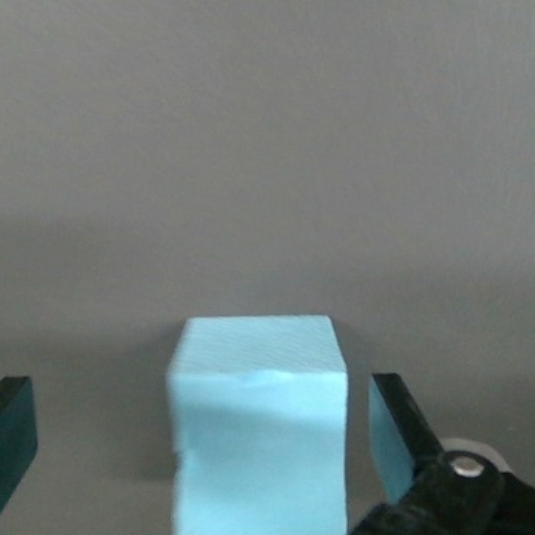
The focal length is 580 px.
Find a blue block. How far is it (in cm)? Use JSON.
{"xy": [251, 425], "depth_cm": 19.9}
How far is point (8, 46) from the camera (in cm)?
23.9
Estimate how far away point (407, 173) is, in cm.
23.9
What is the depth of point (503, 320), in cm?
24.5
